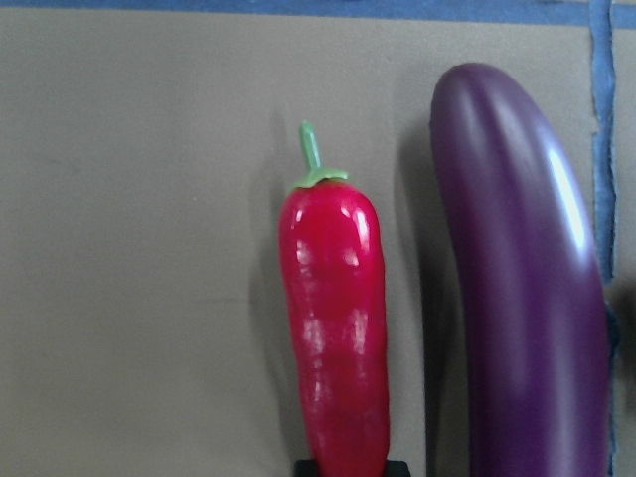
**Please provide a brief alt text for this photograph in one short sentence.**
A red chili pepper and a purple eggplant lie on a greyish surface marked with blue tape.

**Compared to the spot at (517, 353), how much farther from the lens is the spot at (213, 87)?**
about 0.036 meters

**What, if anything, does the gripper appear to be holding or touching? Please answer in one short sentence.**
Dark tips at the bottom edge appear to be positioned on either side of the red chili, though it is unclear whether they are gripping it.

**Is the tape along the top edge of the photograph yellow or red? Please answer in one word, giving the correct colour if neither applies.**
Blue

